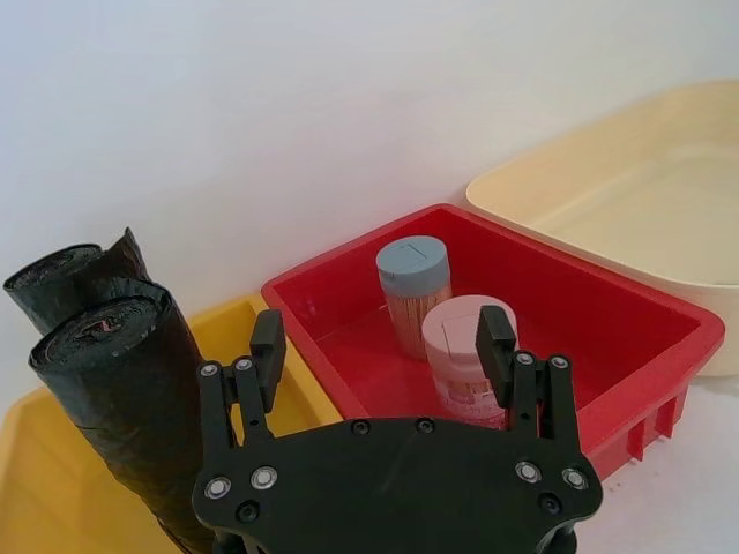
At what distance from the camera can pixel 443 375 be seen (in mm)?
241

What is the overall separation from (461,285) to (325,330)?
0.124 m

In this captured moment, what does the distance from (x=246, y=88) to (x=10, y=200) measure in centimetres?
16.4

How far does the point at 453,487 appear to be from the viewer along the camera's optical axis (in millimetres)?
97

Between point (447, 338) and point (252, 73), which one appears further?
point (252, 73)

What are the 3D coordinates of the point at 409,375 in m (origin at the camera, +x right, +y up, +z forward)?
(0.029, -0.069, 0.334)

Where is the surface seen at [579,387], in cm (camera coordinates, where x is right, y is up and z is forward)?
(13.2, -6.7, 28.8)

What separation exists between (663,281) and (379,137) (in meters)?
0.230

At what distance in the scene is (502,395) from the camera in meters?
0.144

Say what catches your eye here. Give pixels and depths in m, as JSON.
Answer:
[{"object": "ragged roll", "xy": [69, 271], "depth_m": 0.216}, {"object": "red bin", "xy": [624, 382], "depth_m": 0.211}, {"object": "bag", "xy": [121, 398], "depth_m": 0.152}, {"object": "yellow bin", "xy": [46, 486], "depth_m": 0.275}]

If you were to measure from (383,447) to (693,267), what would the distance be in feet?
1.188

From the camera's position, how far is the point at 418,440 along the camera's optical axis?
10.8cm

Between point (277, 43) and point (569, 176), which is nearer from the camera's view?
point (277, 43)

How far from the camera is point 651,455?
0.812ft

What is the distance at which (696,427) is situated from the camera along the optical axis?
0.836 feet

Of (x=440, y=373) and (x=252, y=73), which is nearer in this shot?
(x=440, y=373)

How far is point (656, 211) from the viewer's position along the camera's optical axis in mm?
436

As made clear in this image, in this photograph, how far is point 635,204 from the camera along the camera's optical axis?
454 mm
